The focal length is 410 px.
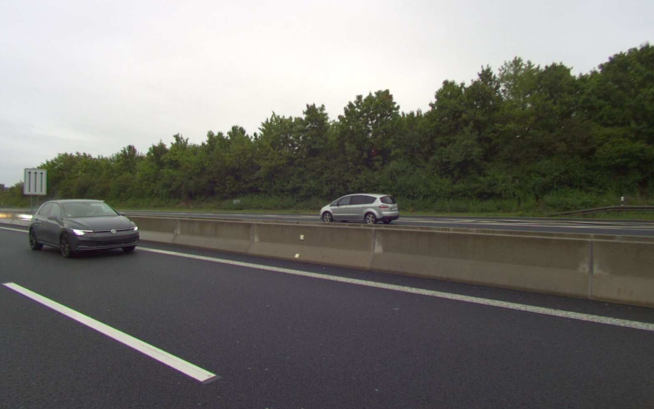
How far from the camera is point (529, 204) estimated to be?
106 feet

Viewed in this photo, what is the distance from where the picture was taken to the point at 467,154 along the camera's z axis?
115ft

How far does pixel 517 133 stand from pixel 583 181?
6.28 meters

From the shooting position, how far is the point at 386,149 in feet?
136

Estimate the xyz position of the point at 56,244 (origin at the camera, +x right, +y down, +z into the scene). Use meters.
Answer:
(-7.07, 1.01, 10.21)

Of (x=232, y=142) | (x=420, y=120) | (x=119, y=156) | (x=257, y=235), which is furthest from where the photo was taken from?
(x=119, y=156)

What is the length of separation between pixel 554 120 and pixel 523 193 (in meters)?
6.26

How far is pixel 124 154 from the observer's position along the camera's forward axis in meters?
69.4

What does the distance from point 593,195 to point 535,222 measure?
425 inches

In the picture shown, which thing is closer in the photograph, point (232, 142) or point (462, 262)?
point (462, 262)

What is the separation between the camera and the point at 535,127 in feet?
119

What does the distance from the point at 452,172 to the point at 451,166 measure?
30.0 inches

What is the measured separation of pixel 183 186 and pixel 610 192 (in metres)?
47.3

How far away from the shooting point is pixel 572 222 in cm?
2362

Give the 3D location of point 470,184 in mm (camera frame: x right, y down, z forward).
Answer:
(12310, -1676, 36131)

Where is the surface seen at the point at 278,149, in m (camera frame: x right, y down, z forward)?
(-5.72, -6.19, 47.02)

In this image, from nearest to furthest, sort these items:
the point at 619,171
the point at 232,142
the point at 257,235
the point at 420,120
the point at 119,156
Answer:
the point at 257,235
the point at 619,171
the point at 420,120
the point at 232,142
the point at 119,156

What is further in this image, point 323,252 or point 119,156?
point 119,156

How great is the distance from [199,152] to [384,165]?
28.6 m

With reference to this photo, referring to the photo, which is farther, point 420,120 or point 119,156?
point 119,156

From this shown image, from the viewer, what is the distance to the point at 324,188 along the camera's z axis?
143 feet

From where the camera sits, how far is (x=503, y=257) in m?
6.68

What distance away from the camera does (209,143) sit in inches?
2272
